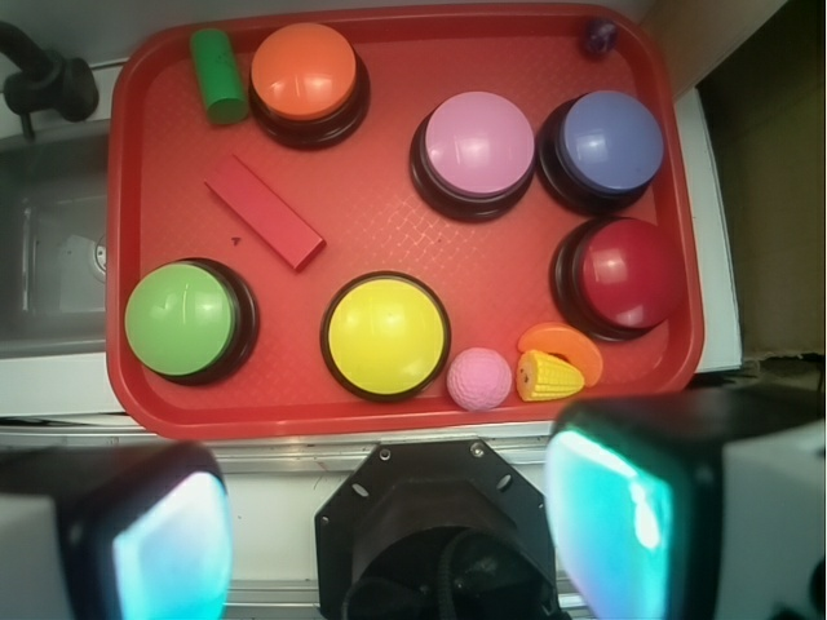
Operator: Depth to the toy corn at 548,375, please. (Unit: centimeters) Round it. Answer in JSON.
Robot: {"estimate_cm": 28}
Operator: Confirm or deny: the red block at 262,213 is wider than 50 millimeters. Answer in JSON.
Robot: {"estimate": false}
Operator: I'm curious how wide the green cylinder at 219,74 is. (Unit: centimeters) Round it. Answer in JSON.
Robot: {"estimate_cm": 3}
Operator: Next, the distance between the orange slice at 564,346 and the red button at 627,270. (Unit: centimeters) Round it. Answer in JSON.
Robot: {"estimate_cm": 7}
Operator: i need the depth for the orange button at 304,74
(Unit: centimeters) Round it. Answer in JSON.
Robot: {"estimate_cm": 28}
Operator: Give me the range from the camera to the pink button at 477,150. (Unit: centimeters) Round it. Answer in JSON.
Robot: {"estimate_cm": 28}
